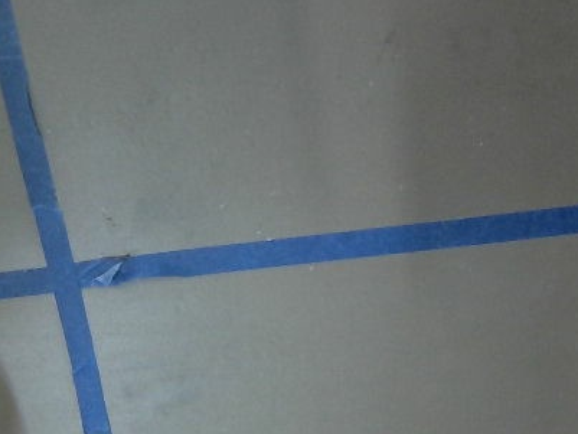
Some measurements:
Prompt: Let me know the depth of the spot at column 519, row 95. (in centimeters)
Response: 21

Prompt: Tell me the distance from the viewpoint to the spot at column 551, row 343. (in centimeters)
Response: 23

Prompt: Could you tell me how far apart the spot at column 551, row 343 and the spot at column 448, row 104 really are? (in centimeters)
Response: 9

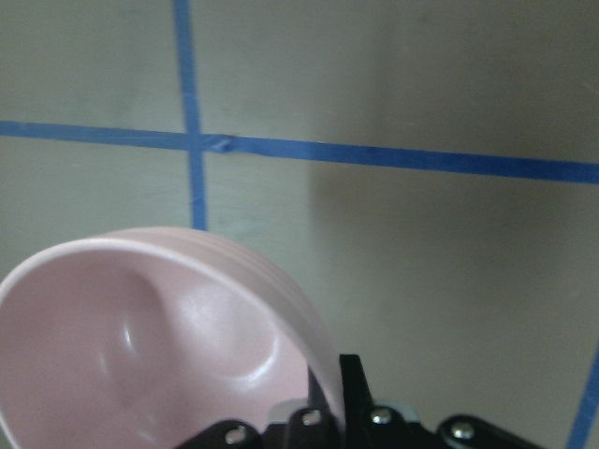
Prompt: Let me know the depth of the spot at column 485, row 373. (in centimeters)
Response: 25

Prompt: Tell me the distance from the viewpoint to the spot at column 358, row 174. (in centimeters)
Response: 23

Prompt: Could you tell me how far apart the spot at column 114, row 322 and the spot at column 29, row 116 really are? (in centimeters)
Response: 17

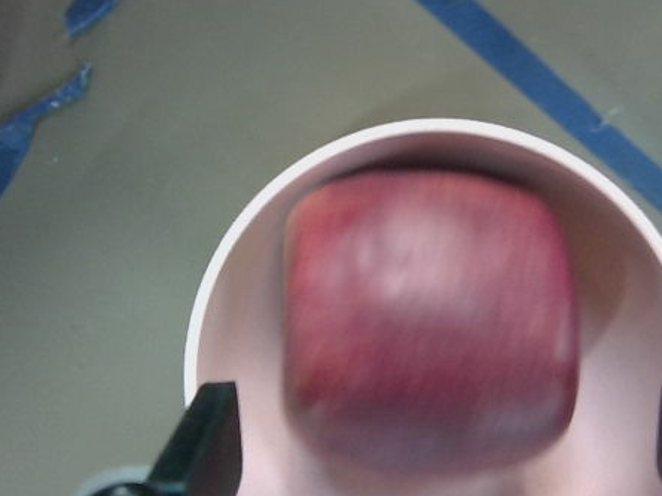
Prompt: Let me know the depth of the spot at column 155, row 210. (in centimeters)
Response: 20

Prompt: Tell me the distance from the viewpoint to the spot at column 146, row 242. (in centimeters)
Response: 20

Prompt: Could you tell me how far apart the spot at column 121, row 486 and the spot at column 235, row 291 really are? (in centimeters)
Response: 7

